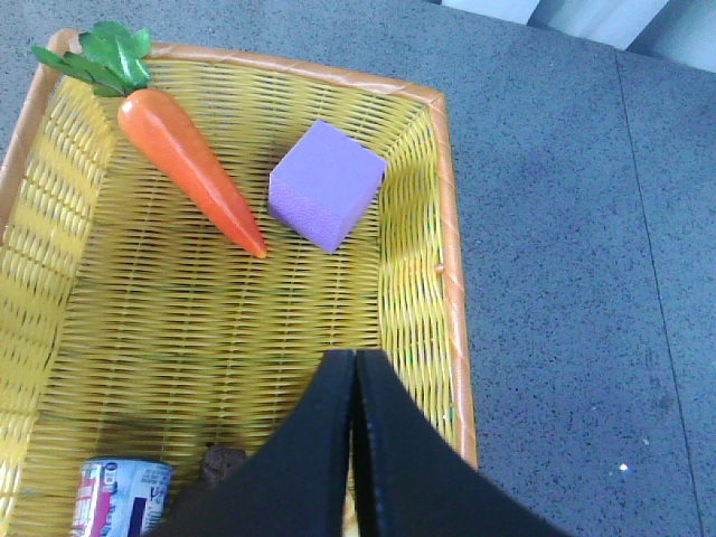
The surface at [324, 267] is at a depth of 41.4 cm.
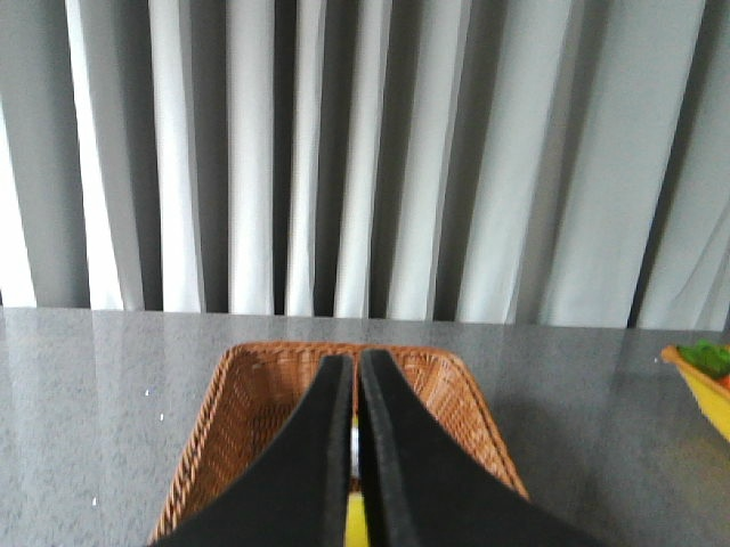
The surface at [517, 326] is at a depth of 81.3 cm.
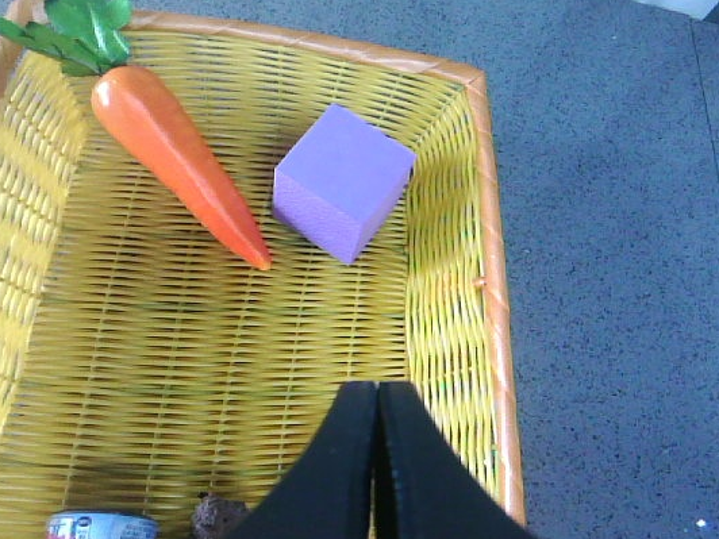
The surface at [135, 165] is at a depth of 41.4 cm.
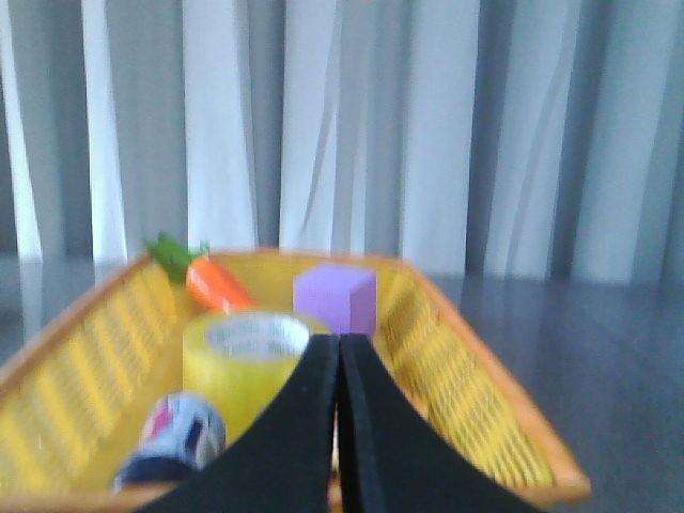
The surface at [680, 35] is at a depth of 69.3 cm.
